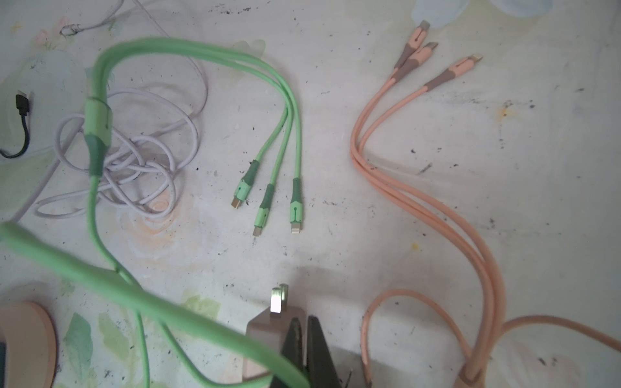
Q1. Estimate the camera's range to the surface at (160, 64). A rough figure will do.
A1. It's about 9 inches away.

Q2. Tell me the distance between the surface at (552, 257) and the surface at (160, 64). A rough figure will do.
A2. Just about 14 inches.

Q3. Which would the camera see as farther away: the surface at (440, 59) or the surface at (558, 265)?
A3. The surface at (440, 59) is further.

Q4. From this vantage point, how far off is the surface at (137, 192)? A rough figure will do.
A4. That's 8 inches.

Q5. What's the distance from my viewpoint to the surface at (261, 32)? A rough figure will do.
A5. Its depth is about 8 inches.

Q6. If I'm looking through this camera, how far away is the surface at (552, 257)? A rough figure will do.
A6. 5 inches.

